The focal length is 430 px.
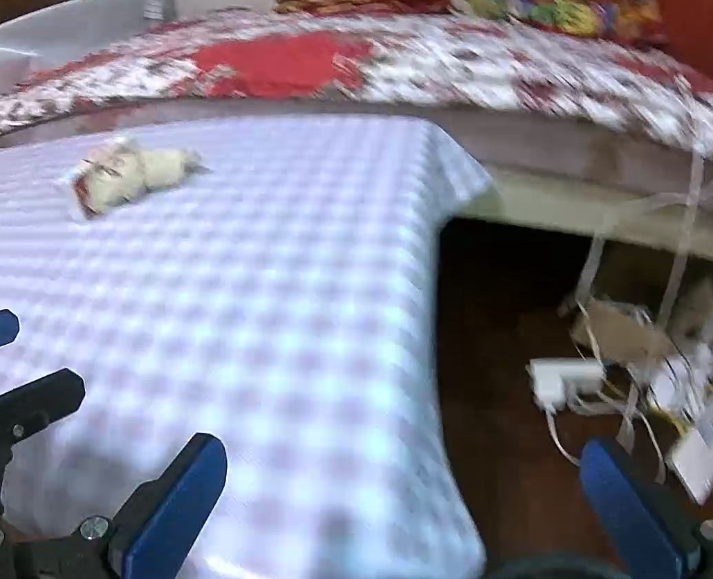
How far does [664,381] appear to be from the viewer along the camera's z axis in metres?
0.664

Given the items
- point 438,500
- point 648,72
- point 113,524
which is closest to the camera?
point 113,524

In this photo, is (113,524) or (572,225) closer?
(113,524)

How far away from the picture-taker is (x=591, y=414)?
66.2 cm

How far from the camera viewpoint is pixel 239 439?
195mm

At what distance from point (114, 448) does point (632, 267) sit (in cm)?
99.3

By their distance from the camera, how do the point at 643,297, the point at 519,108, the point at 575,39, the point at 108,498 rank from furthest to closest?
the point at 575,39 > the point at 643,297 > the point at 519,108 > the point at 108,498

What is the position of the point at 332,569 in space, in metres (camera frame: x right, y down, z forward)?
(-0.013, 0.113, 0.146)

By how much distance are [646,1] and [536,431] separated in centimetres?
131.2

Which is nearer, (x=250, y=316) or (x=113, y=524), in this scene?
(x=113, y=524)

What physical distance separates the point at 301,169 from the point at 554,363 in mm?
552

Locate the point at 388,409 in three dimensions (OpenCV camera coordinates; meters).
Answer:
(0.015, 0.060, 0.207)

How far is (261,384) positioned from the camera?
8.66 inches

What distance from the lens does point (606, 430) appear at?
0.635m

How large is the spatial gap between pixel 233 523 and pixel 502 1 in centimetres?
147.6

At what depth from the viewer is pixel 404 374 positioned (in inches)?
9.09

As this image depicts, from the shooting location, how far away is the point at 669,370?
2.217ft

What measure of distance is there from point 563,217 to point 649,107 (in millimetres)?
234

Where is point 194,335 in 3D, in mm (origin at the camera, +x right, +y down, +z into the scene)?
(-101, 27, 250)

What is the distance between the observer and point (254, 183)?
1.306 feet

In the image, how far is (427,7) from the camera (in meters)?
0.966

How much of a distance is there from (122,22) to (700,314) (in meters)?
2.180

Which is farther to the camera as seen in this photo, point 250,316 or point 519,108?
point 519,108
